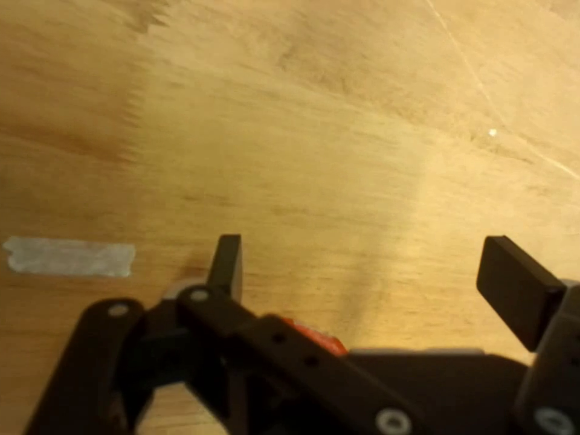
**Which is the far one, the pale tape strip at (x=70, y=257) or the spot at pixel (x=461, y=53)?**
spot at pixel (x=461, y=53)

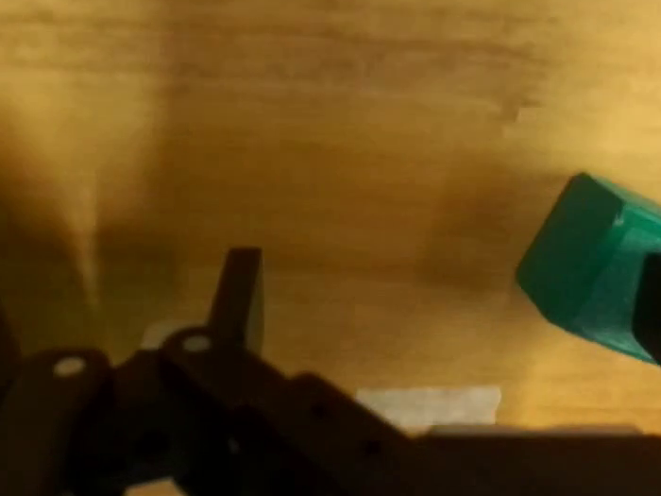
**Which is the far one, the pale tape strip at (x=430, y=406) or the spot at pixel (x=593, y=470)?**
pale tape strip at (x=430, y=406)

